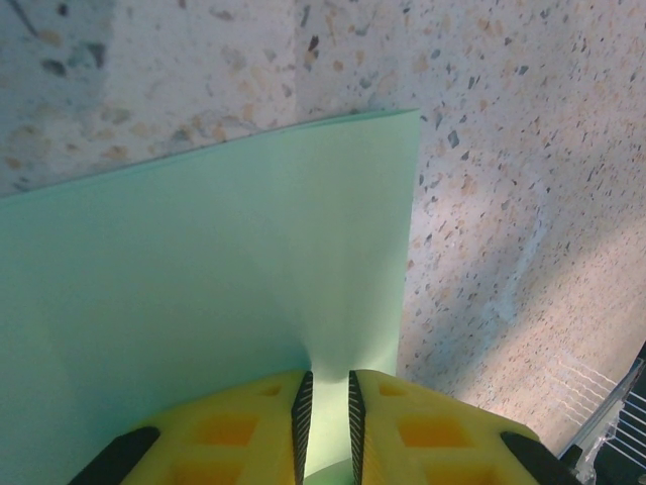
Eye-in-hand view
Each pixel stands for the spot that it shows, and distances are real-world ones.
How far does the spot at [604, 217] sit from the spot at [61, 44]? 21.8 cm
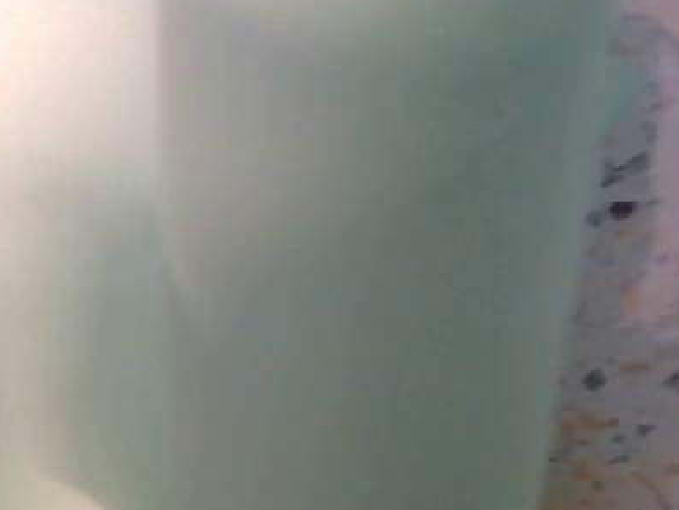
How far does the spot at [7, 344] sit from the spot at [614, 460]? 8.8 cm
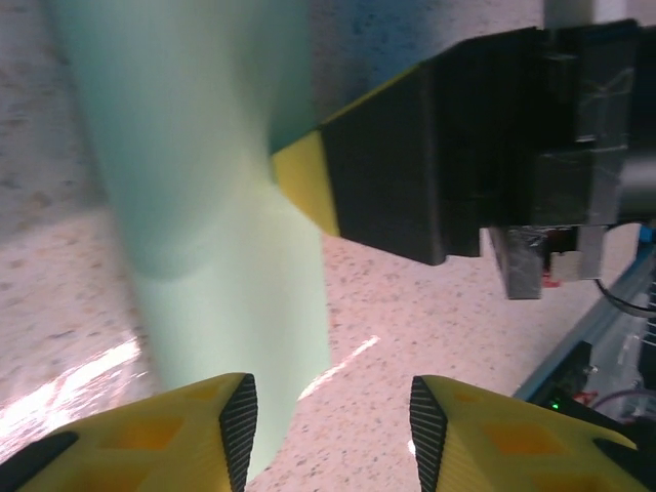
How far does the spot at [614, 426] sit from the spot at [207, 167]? 42.0 cm
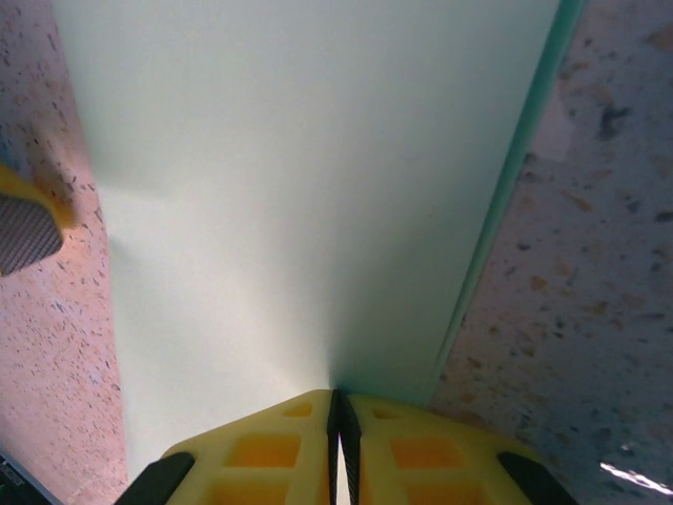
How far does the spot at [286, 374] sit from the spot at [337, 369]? 1.6 cm
